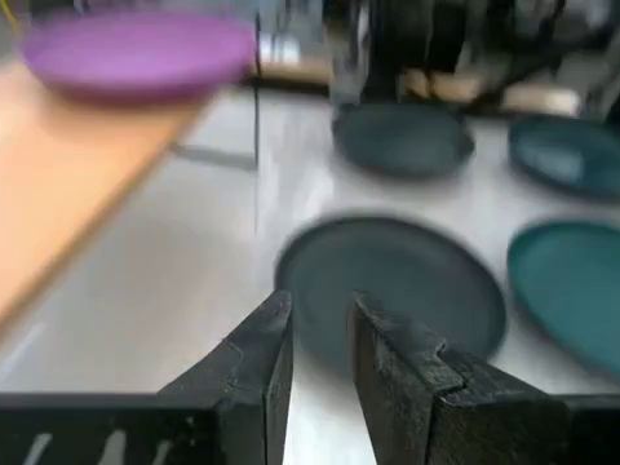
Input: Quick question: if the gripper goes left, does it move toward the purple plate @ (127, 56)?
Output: Yes.
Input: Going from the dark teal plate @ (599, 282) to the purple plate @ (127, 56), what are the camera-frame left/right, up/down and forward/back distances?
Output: 42.9 cm to the left, 19.5 cm up and 3.9 cm back.
